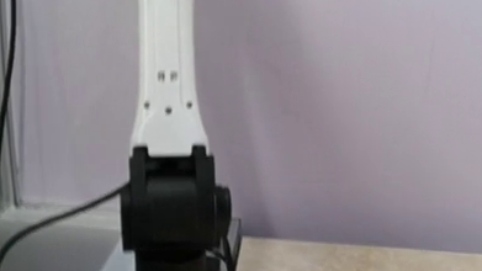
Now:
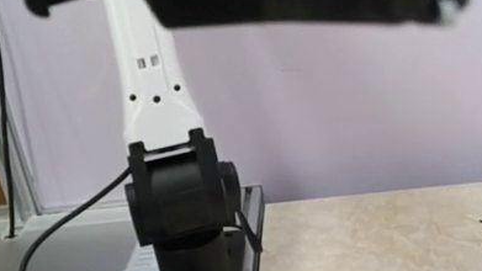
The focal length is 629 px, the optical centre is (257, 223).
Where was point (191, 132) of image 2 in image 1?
[195, 147]
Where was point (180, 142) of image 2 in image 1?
[183, 155]
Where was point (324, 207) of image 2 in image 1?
[300, 250]
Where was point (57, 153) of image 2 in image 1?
[47, 150]
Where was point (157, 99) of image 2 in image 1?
[169, 110]
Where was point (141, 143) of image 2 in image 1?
[145, 148]
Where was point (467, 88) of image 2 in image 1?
[454, 160]
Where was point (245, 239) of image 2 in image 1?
[221, 266]
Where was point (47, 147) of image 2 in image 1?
[39, 142]
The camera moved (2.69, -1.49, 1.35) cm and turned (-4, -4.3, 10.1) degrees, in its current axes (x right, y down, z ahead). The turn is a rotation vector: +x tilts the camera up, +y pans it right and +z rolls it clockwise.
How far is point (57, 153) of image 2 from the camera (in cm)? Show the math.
Same point in image 1: (47, 150)
Lens distortion: too large to triangulate
Depth by eye ≈ 74.2 cm
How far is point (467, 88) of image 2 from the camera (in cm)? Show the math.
Same point in image 1: (454, 160)
Lens distortion: too large to triangulate
Depth by eye ≈ 68.1 cm
